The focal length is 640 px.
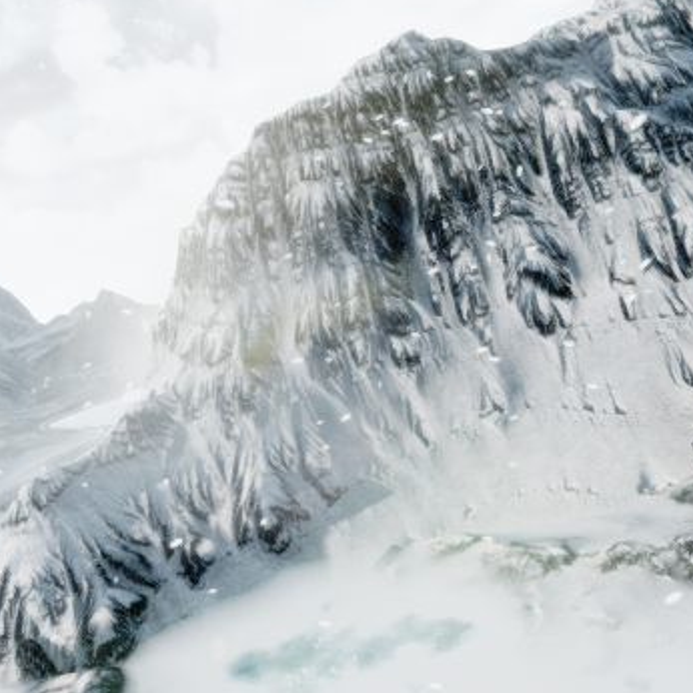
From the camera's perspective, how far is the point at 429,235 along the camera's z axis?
27.0 ft

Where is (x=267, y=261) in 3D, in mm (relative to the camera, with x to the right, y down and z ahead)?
(-1058, -1084, 8410)

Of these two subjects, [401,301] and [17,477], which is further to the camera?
[17,477]

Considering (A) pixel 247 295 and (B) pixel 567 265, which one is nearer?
(B) pixel 567 265

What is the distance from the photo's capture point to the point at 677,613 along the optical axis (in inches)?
152

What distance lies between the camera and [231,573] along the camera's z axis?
5503 millimetres

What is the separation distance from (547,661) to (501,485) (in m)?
2.16

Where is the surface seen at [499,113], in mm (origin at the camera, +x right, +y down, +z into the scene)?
(2033, -3116, 9098)

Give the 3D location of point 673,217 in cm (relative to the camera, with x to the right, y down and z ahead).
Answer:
(359, -139, 750)

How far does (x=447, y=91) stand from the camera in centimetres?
920

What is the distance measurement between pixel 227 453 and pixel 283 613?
213cm

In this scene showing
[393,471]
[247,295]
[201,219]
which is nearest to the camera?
[393,471]

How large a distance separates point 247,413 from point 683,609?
15.0 ft

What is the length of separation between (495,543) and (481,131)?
5.82 meters

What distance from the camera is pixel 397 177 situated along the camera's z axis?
8709 millimetres

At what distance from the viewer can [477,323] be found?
24.8ft

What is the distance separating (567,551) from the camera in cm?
456

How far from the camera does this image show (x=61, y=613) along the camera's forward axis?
497 centimetres

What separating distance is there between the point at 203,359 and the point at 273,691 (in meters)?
4.36

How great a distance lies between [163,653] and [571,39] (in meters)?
10.6

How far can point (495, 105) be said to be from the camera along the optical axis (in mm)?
9168

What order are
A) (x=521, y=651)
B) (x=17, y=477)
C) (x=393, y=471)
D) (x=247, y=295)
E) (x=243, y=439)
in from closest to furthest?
(x=521, y=651)
(x=393, y=471)
(x=243, y=439)
(x=247, y=295)
(x=17, y=477)

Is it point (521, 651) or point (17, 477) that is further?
point (17, 477)
